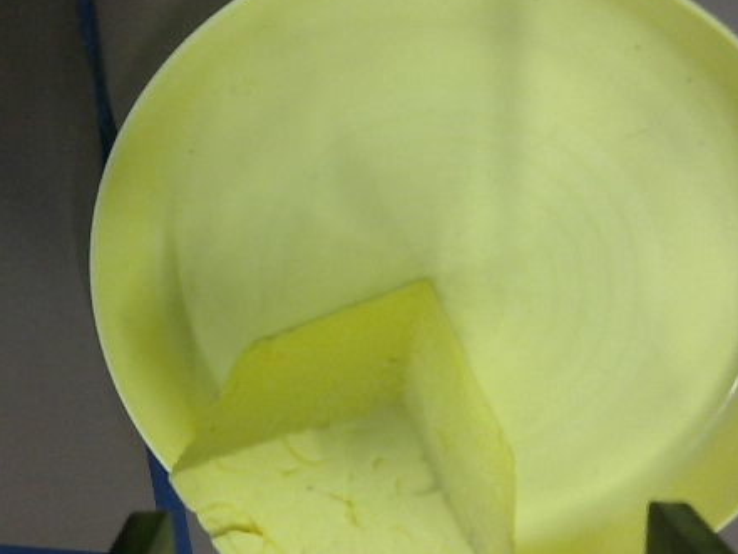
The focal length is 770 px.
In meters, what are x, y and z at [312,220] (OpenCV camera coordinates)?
(-0.016, -0.016, 0.210)

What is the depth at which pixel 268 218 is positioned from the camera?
211 millimetres

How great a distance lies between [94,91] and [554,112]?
0.400 feet

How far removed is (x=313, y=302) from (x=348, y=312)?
11mm

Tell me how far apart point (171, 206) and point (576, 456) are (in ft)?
0.44

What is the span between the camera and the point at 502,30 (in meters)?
0.18

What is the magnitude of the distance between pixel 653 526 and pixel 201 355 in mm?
133

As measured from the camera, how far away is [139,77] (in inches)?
8.02

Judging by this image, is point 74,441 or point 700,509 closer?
point 700,509

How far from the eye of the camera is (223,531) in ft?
0.56

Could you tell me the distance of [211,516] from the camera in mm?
169

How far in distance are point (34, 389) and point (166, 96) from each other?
0.384ft

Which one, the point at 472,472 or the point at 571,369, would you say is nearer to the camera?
the point at 472,472

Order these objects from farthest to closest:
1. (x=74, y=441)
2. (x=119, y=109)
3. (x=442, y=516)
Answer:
(x=74, y=441) → (x=119, y=109) → (x=442, y=516)

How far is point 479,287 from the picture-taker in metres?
0.21

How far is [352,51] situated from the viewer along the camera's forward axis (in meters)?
0.19

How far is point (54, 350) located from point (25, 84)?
0.274 ft

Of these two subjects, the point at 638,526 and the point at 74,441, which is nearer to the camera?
the point at 638,526

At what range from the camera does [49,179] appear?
22.0 cm

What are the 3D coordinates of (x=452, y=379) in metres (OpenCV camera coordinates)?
(0.021, 0.026, 0.196)

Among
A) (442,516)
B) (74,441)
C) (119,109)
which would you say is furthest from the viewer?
(74,441)

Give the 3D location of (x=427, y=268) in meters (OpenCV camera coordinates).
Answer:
(0.016, -0.002, 0.211)

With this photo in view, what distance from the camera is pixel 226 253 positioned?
217 mm
